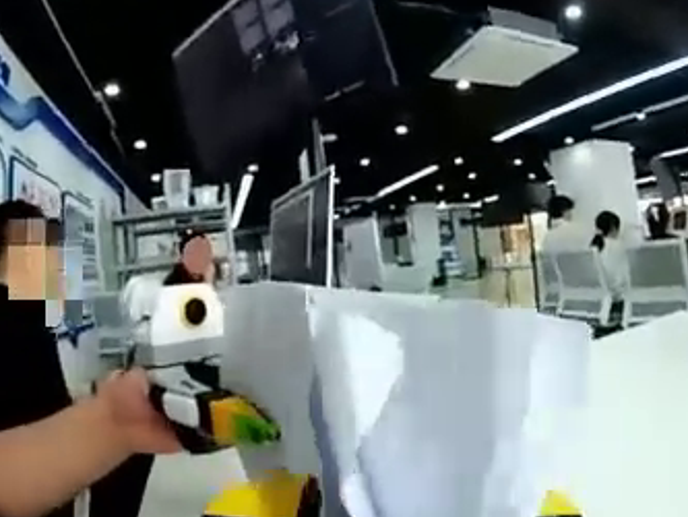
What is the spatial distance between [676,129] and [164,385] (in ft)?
21.63

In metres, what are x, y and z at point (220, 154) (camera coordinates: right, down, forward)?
(-0.296, -0.248, 0.985)

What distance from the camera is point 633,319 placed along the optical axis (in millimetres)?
2238

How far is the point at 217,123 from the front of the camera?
3.141ft

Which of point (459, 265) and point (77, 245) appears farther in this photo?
point (459, 265)

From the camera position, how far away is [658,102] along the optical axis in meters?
4.07

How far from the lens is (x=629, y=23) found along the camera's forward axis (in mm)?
2697

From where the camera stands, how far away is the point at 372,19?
66.1cm

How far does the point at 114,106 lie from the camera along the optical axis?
3.74 m

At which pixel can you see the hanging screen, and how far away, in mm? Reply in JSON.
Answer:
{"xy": [282, 48], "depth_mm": 782}

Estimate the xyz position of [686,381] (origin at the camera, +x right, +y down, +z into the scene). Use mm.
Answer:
(467, 165, 442)

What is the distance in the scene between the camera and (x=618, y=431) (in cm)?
37.7

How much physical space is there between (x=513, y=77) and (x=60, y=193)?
390.6 cm

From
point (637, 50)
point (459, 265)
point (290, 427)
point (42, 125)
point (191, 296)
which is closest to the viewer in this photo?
point (290, 427)

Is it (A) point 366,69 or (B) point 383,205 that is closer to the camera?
(A) point 366,69

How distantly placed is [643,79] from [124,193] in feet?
20.19

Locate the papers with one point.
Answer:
[420, 462]

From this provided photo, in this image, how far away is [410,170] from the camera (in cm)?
540.2

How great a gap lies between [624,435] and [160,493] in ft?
1.64
